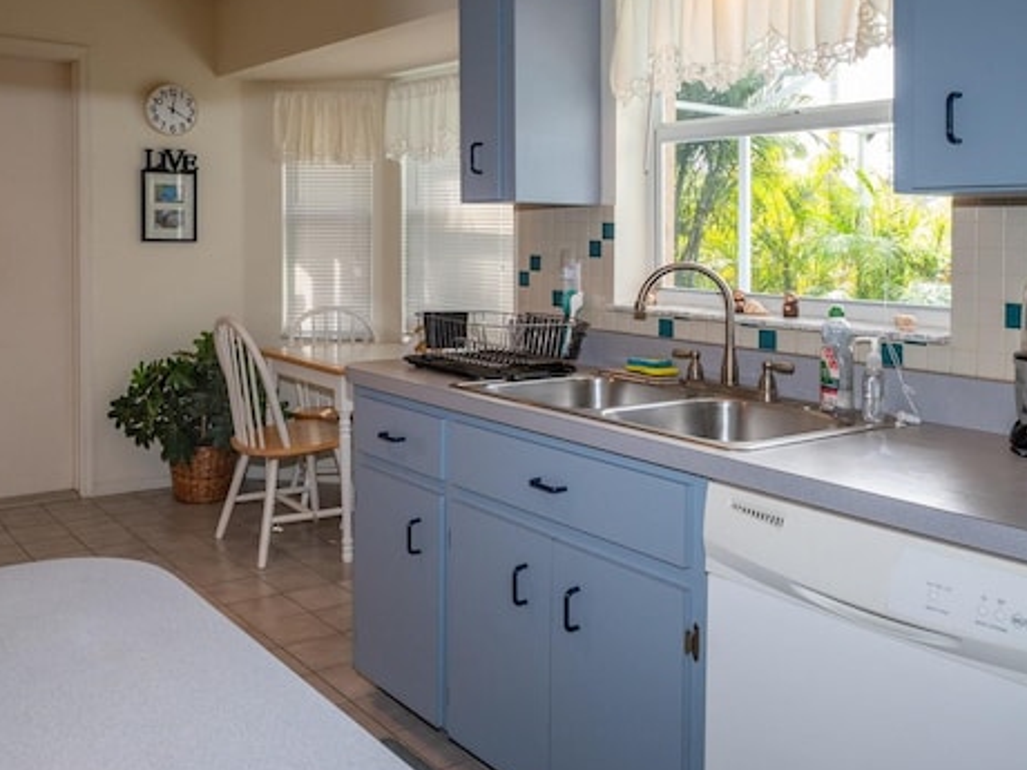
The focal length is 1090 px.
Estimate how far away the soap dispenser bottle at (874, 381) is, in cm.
218.0
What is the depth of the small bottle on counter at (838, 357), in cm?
226.4
